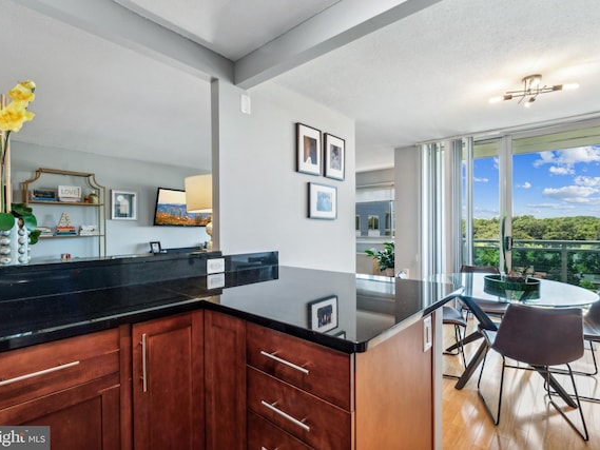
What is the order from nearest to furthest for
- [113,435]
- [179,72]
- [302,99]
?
[113,435], [179,72], [302,99]

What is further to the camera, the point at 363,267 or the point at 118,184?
the point at 363,267

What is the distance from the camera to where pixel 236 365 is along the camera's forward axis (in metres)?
1.16

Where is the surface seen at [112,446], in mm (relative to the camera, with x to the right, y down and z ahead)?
(-620, 735, 1067)

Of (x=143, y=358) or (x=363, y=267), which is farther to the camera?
(x=363, y=267)

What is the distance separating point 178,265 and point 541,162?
3.95 metres

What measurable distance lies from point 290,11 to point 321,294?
1.40 m

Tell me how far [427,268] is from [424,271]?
0.07 m

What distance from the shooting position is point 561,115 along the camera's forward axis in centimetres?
305

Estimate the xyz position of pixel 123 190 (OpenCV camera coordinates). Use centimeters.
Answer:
(-263, -52, 483)

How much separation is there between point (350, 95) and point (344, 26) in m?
1.11

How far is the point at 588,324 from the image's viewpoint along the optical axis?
2.23 m

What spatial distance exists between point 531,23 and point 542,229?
2648mm

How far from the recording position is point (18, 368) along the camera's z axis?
0.89m

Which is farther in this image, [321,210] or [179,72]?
[321,210]

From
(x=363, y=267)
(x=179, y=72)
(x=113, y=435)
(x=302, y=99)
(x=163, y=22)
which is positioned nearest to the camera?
(x=113, y=435)

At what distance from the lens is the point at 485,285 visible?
2.32 meters

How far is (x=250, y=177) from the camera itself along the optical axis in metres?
2.17

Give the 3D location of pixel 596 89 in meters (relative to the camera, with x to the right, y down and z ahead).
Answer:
(2.41, -1.10, 2.43)

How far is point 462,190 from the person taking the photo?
386cm

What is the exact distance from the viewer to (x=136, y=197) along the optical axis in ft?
16.2

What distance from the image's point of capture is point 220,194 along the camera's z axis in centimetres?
199

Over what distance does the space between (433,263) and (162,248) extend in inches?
168
